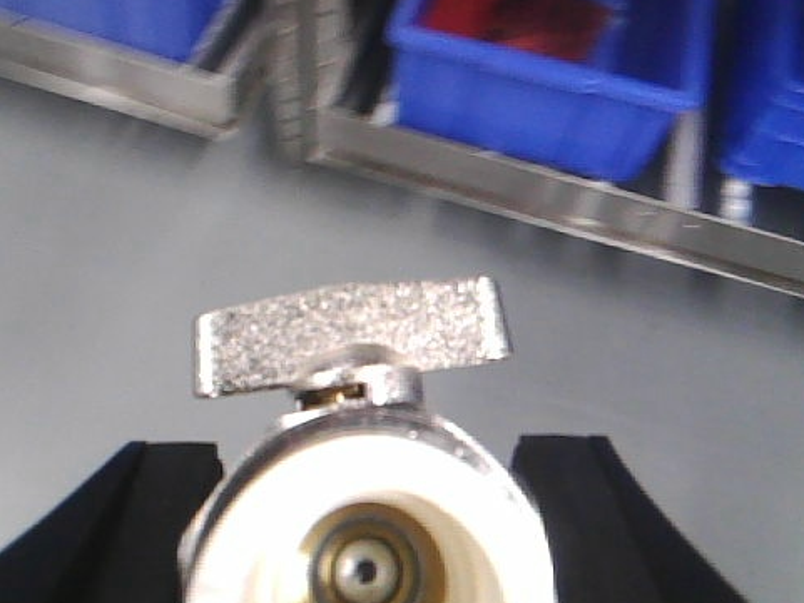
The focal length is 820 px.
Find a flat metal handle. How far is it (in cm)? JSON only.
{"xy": [353, 334], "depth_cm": 12.2}
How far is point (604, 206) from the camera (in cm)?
122.7
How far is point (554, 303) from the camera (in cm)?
128.0
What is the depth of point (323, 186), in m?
1.365
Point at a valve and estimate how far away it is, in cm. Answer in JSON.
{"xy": [365, 513], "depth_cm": 10.2}
